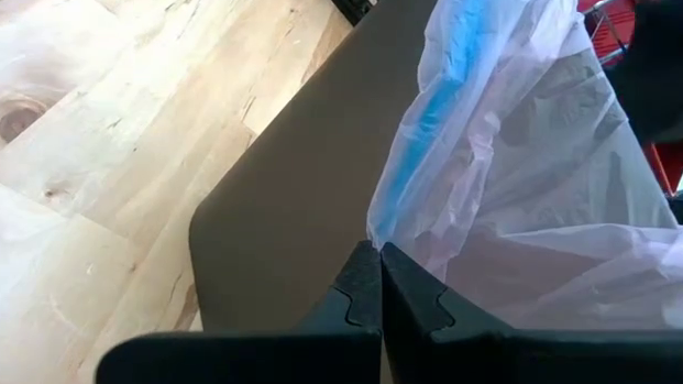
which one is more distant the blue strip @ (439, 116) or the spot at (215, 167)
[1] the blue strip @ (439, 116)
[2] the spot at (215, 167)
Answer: 2
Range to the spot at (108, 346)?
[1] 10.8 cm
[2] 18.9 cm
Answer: 2
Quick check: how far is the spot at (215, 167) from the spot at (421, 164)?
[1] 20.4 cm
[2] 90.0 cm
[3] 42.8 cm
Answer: 1
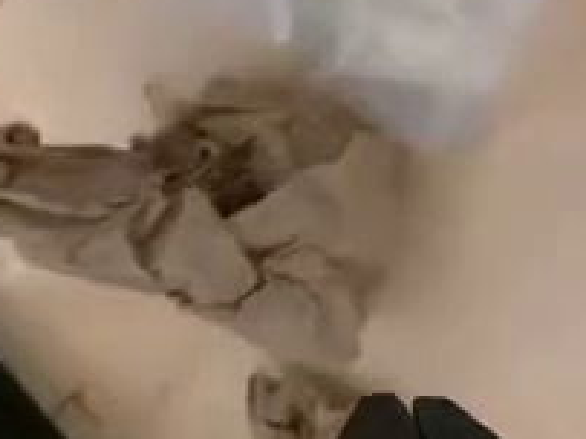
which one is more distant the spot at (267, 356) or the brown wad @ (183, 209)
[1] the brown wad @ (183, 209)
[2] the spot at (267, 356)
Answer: 2
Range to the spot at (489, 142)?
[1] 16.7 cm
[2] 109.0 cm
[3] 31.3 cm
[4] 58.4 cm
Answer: 1
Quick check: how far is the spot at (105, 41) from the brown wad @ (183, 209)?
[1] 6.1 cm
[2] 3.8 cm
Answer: 1
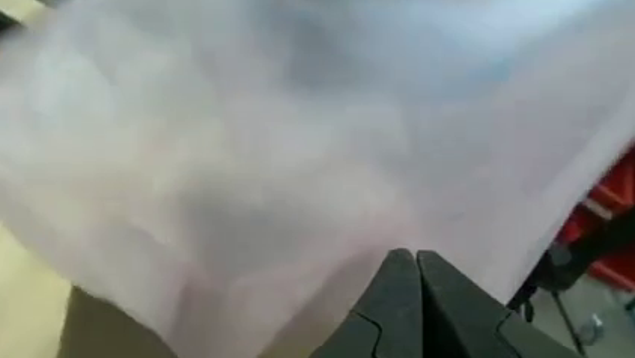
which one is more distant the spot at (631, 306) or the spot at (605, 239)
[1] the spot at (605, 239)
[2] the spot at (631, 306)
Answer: 2
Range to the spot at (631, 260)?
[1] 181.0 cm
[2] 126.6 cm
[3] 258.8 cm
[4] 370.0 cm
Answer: 3
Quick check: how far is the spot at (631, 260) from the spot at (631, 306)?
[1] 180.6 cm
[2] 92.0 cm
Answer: 2
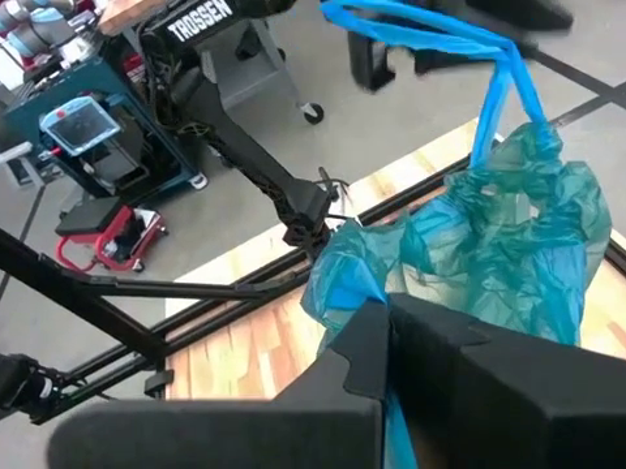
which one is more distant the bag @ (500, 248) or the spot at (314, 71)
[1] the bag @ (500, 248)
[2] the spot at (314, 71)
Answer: 2
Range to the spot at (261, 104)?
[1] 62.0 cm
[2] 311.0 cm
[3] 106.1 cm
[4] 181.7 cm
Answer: 2
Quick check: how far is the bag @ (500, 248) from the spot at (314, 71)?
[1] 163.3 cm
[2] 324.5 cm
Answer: 2
